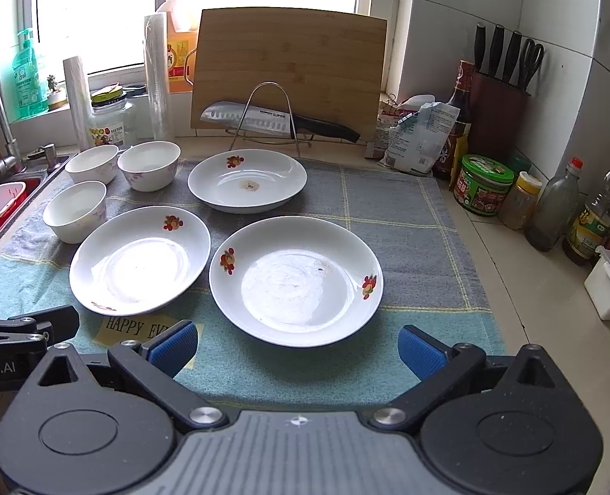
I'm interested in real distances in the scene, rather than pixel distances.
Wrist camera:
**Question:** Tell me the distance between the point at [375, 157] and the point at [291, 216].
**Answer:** 307 mm

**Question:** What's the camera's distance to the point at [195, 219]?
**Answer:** 372 mm

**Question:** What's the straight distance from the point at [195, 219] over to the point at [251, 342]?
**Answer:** 175 mm

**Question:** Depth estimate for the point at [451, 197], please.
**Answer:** 524 mm

